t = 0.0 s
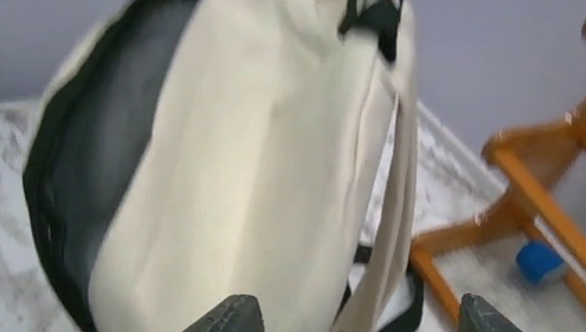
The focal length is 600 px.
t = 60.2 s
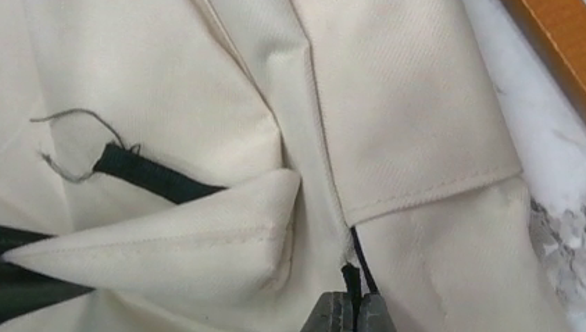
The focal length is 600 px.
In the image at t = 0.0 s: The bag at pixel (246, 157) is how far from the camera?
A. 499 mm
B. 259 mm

B.

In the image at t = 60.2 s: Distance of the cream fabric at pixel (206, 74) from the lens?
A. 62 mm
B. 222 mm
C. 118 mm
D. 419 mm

B.

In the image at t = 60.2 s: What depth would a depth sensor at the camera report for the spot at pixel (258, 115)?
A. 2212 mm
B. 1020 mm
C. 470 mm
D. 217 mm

D.

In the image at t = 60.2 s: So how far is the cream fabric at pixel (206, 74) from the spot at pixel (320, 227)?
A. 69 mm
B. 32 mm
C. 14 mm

A.

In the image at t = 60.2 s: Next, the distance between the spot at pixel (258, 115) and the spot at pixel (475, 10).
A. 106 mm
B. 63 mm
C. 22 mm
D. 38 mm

A.

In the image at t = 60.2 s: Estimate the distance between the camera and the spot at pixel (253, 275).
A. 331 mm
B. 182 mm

B.

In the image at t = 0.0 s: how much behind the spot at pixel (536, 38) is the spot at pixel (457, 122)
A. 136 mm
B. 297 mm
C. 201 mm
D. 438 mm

A.

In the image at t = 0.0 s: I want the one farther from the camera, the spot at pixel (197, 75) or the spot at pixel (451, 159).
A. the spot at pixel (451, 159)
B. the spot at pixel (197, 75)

A.

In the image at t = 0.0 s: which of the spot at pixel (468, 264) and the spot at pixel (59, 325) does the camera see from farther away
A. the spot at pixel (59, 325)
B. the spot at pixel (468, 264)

B.

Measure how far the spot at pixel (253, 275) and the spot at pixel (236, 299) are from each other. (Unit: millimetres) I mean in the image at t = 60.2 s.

13 mm

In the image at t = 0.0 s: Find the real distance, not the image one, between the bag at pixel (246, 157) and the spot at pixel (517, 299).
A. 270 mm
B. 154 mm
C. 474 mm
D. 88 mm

C.

